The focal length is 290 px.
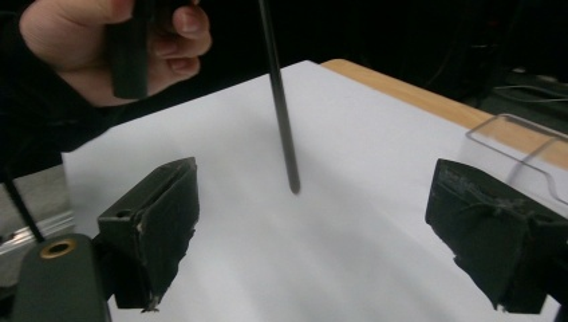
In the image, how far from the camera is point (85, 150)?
45.3 centimetres

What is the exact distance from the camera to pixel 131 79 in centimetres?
20.4

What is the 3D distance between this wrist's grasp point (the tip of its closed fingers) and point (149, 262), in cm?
6.2

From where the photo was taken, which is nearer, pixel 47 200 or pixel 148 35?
pixel 148 35

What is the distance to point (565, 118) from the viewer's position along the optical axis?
1460 mm

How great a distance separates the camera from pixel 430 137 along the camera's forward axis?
1.337 ft

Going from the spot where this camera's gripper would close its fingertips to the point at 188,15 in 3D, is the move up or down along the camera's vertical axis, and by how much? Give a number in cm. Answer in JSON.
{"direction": "up", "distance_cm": 9.6}

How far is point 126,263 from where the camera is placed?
6.6cm

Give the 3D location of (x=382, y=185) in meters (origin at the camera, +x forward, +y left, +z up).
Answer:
(0.345, -0.118, -0.029)

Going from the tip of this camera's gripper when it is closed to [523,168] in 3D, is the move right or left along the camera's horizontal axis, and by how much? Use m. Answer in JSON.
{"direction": "right", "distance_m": 0.170}

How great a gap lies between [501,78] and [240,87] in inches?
66.98

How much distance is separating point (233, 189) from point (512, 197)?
12.36 inches

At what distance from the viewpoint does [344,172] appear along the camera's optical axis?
1.208 ft

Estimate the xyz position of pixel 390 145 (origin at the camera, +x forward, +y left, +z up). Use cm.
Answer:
(40.1, -14.9, 2.2)

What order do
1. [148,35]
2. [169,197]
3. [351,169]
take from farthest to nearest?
[351,169], [148,35], [169,197]

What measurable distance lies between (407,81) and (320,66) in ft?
3.73

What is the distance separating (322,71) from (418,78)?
3.744ft

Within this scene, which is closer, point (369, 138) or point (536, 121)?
point (369, 138)

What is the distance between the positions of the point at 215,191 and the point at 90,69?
193 millimetres

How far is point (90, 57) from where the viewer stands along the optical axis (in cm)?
20.0

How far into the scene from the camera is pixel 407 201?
1.061ft

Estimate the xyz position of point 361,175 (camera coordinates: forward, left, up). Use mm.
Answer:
(363, -98, -17)

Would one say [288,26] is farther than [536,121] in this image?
No

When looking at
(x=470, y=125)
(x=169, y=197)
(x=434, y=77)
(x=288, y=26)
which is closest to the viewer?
(x=169, y=197)

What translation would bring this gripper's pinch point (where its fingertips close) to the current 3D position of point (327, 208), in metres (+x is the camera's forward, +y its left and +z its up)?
(0.214, -0.041, -0.044)

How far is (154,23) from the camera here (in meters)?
0.20

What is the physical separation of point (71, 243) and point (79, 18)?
0.562 ft
